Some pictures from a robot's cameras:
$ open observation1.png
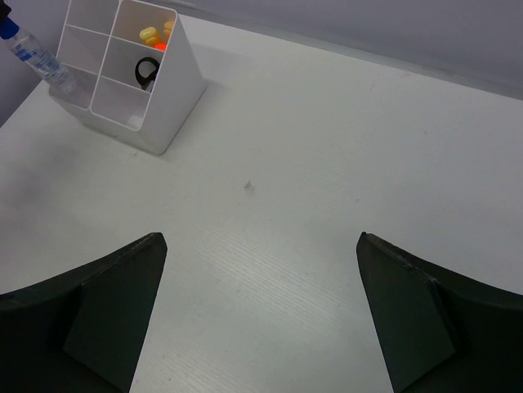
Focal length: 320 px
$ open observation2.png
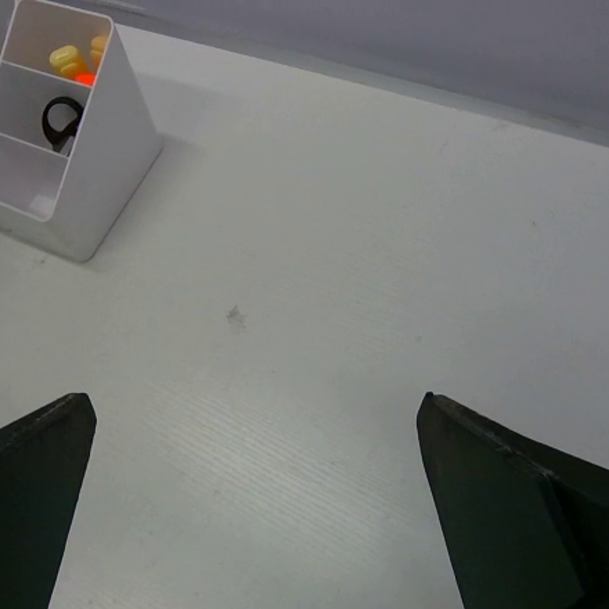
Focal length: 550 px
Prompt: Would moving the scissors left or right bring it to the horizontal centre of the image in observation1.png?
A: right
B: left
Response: A

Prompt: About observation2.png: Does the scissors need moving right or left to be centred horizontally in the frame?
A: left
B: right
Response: B

